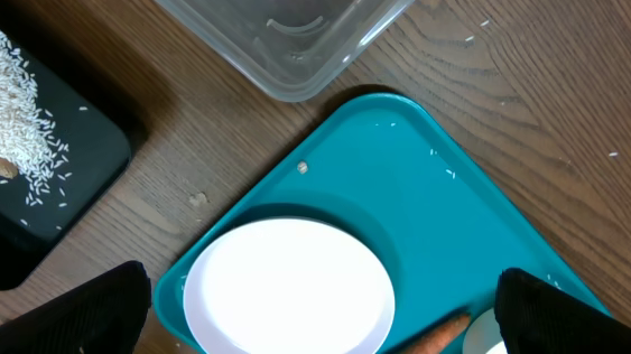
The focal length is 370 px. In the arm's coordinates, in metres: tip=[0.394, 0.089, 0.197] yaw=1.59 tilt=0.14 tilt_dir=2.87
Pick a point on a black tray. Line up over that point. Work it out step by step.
Black tray: pixel (7, 243)
Where the gripper would land: (312, 115)
Gap right in the image ~ -0.268 m
Gap up in the image ~ -0.114 m
Image right, in the arm's axes = (cos(yaw), sin(yaw)) = (cos(1.59), sin(1.59)) = (-0.019, 1.000)
Image up, in the arm's axes = (-sin(yaw), cos(yaw)) = (-1.000, -0.019)
Move = gap right * image right + gap up * image up = -0.268 * (-0.019, 1.000) + (-0.114) * (-1.000, -0.019) = (0.119, -0.266) m
Goal = tip + move = (0.394, 0.089) + (0.119, -0.266) = (0.513, -0.177) m
Distance to move = sqrt(0.119**2 + (-0.266)**2) = 0.291 m
Lined up before moving (within 0.02 m)? 0.291 >= 0.02, so no
